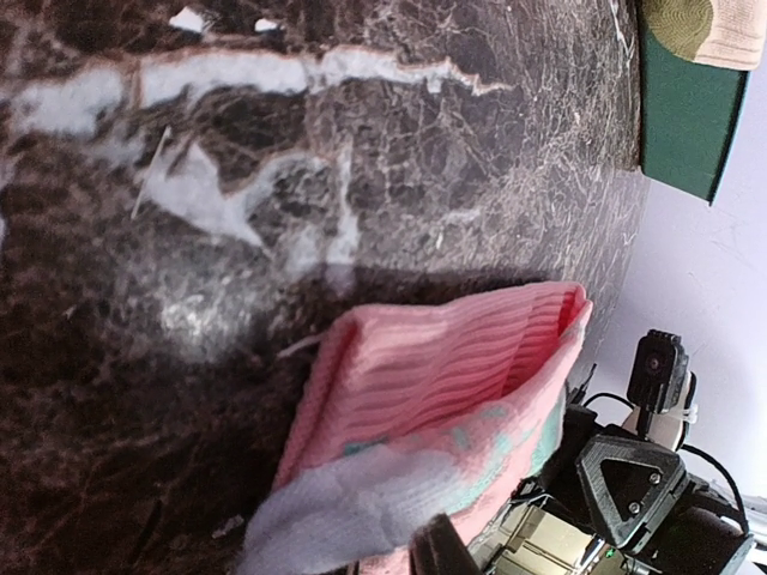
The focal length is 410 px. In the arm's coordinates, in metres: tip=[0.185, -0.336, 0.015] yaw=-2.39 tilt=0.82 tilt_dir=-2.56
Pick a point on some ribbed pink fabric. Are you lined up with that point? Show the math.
Ribbed pink fabric: at (400, 370)
Going straight down, the gripper lands at: (342, 471)
Offset right in the picture: about 0.012 m
Offset up in the picture: about 0.032 m
Picture right, in the arm's axes = (cos(yaw), sin(yaw)) = (cos(-2.39), sin(-2.39)) = (-0.731, -0.683)
Picture up, in the arm's axes = (-sin(yaw), cos(yaw)) = (0.683, -0.731)
Move = offset right * picture right + offset up * picture up = 0.012 * (-0.731, -0.683) + 0.032 * (0.683, -0.731) = (0.013, -0.032) m
New position = tip + move = (0.185, -0.336) + (0.013, -0.032) = (0.198, -0.368) m
Length of the move = sqrt(0.013^2 + (-0.032)^2) = 0.035 m
Lined up (within 0.02 m)? 0.035 >= 0.02, so no
